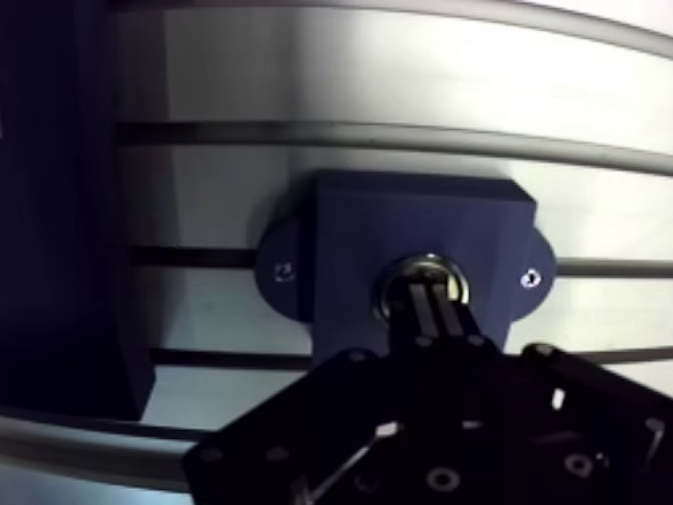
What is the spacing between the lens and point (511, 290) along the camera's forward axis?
17.8cm

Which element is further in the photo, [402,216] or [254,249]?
[254,249]

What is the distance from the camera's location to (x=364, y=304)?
0.179 meters

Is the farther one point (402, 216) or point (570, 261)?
point (570, 261)

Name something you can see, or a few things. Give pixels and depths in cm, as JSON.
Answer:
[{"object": "dark-blue plastic housing", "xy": [352, 228], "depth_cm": 16.7}]

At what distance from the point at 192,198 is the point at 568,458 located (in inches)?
6.03

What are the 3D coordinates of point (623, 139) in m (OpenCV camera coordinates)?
(0.114, -0.045, 0.179)

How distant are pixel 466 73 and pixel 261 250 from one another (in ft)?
0.319

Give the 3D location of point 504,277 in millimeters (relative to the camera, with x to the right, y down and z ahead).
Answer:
(59, 9, 176)

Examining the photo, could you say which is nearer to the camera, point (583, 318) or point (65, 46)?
point (65, 46)

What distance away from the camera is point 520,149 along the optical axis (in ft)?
0.612

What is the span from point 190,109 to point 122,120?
27 millimetres

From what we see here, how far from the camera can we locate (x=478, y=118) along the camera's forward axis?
0.176m

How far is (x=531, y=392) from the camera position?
106mm

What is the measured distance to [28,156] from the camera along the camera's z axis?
168 mm

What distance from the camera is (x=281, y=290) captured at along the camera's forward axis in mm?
193

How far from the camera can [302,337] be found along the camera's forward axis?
215 millimetres

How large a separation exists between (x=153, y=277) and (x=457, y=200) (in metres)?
0.123
